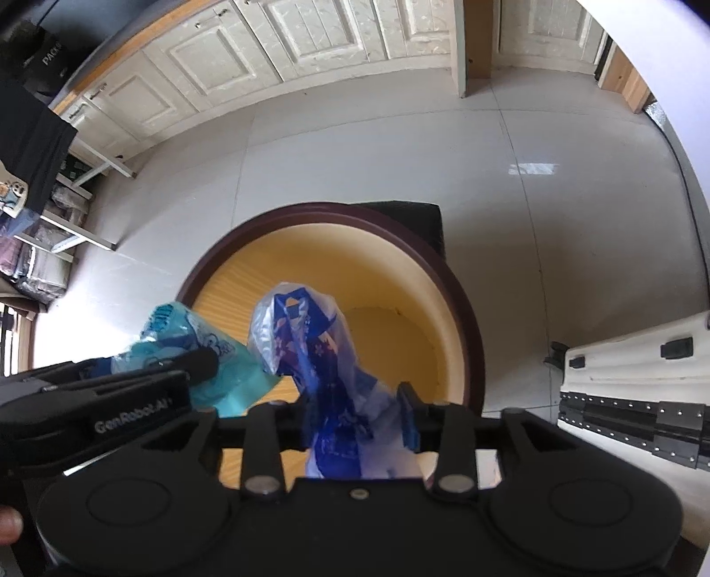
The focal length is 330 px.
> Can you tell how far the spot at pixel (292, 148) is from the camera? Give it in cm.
86.2 cm
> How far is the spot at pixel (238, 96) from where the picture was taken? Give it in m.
0.900 m
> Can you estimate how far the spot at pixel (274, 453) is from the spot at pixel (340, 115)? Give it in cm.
98.4 cm
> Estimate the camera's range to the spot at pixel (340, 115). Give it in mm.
848 mm
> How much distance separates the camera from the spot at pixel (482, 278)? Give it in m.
0.671 m
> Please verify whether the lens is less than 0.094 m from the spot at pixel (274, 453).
Yes
